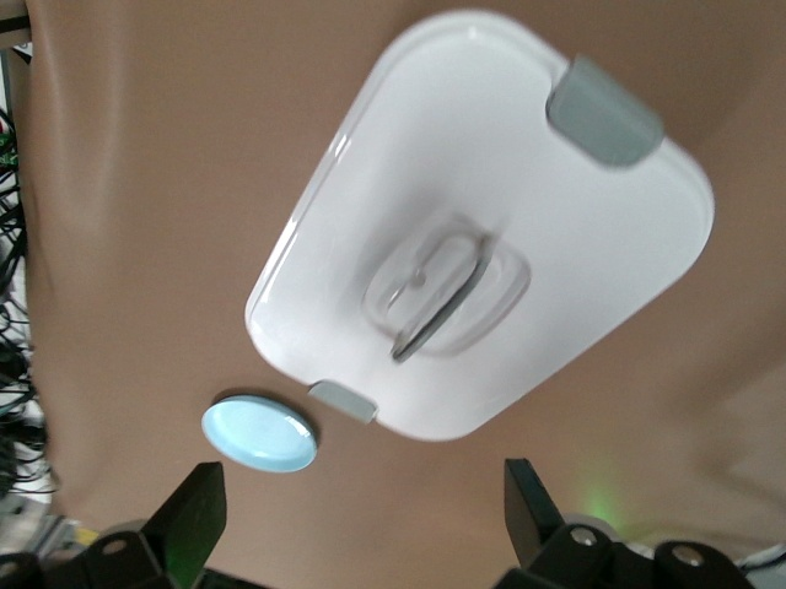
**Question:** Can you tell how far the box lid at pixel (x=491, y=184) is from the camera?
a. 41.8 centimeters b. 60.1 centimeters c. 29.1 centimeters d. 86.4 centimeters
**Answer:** c.

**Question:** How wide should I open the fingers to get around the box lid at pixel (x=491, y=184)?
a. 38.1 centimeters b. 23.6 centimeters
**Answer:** b.

